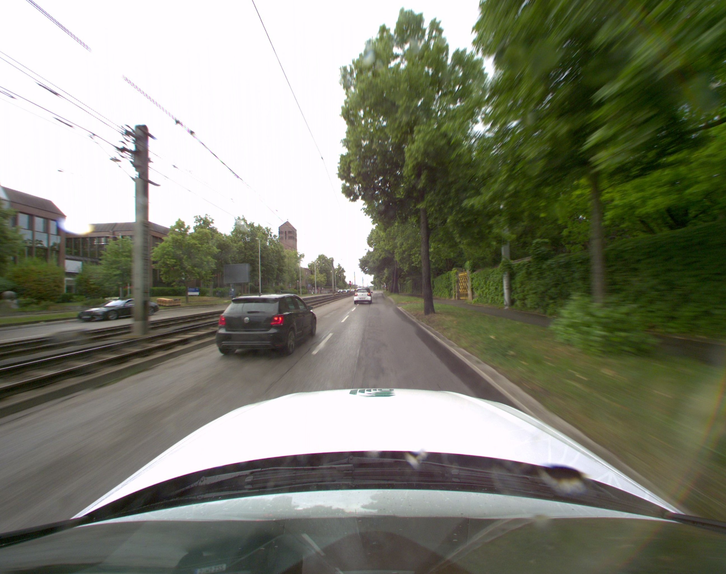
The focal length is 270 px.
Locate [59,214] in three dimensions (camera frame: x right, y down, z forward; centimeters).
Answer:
(-3371, -763, 2971)

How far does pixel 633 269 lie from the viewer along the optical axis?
7.87 m

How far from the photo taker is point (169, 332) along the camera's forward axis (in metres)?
9.87

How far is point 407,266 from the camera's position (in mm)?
30260

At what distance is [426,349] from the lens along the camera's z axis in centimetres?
651

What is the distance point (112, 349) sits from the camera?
726cm

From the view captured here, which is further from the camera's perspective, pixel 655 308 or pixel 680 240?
pixel 655 308

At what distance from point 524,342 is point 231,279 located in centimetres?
4178

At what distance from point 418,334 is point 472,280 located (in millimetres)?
13648

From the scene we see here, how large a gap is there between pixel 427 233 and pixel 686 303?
8.16 metres

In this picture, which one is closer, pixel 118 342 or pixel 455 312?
pixel 118 342

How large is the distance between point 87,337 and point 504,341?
13.8 meters

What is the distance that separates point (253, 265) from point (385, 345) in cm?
4874

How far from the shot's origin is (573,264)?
10.1 metres

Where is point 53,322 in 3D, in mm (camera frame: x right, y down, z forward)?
(-20730, 2412, 17908)

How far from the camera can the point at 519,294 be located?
44.8 ft

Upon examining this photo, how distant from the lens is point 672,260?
6.72 meters

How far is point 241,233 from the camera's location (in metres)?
49.1

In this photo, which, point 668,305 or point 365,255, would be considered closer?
point 668,305

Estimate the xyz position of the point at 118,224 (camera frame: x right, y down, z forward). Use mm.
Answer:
(-36779, -8822, 40081)

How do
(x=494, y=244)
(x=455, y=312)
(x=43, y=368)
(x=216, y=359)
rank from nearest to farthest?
(x=216, y=359) → (x=43, y=368) → (x=455, y=312) → (x=494, y=244)

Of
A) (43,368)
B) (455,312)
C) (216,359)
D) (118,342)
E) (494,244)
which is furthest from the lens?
(494,244)

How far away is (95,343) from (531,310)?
16248 millimetres
